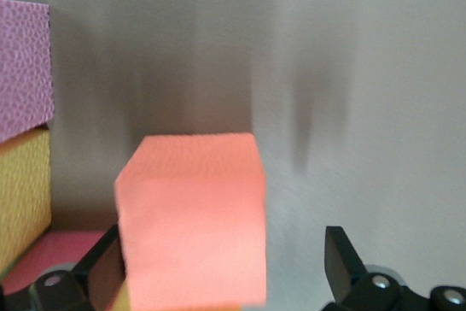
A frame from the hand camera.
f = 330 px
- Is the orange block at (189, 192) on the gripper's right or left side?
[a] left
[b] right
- a
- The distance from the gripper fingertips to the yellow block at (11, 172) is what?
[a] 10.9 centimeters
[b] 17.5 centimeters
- a
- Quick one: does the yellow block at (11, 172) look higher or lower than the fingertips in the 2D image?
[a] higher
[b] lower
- a
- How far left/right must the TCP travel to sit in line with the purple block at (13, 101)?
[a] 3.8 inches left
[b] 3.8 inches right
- a
